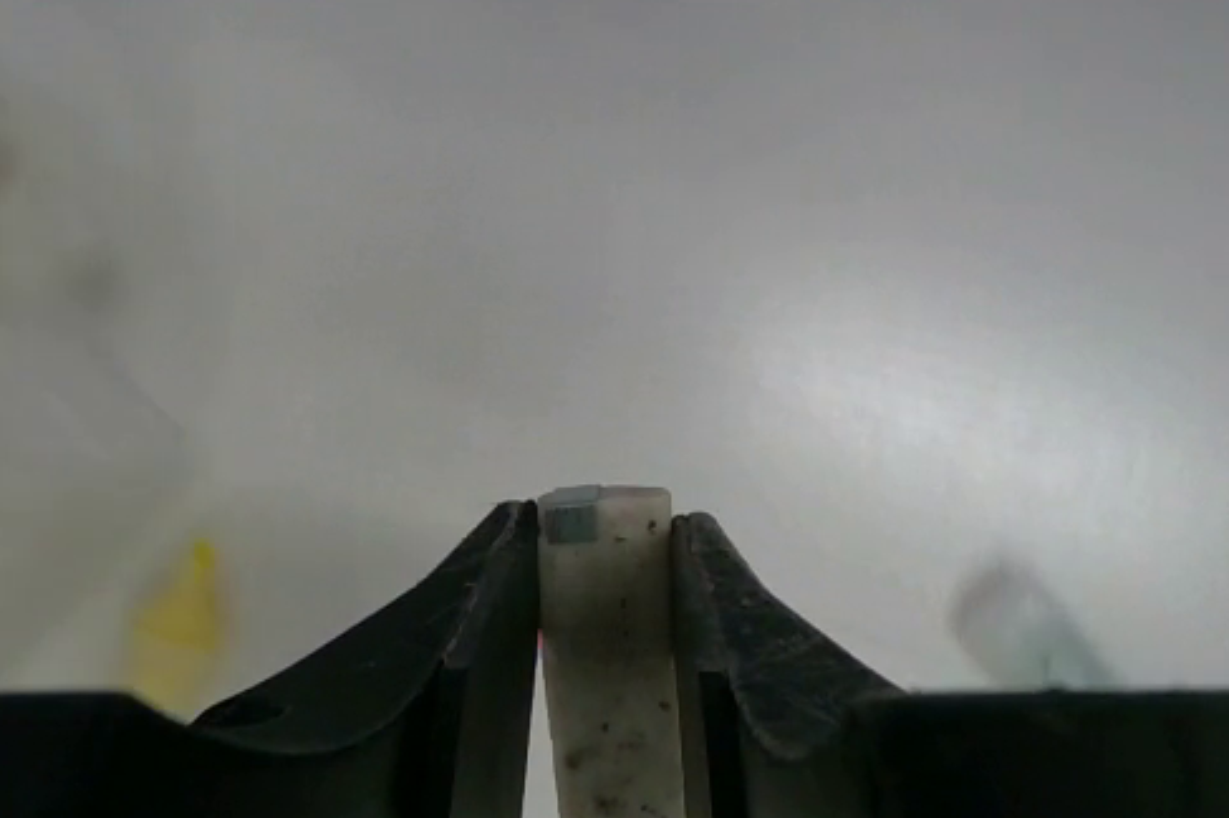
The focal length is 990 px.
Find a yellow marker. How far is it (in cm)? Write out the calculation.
Position in the image: (180, 627)
Opposite edges: (141, 611), (224, 640)
Apparent size = sqrt((224 - 141)**2 + (640 - 611)**2) = 88 px
True size ~ 2.2 cm
Depth = focal length * true size / apparent size = 990 * 2.2 / 88 = 24.8 cm
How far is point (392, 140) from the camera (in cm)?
25.3
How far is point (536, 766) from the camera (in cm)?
24.5
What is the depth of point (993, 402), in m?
0.253
